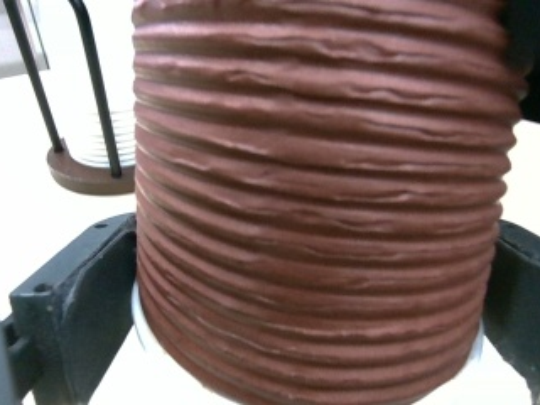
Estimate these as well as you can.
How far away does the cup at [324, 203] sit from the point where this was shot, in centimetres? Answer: 4.9 cm.
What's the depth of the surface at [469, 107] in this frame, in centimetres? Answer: Estimated at 5.0 cm.
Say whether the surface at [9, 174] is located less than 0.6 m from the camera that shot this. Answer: Yes
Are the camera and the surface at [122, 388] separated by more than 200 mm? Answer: No
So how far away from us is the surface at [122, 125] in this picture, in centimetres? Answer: Depth: 24.3 cm.
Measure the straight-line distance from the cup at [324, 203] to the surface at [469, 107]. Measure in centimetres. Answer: Looks like 2.4 cm.
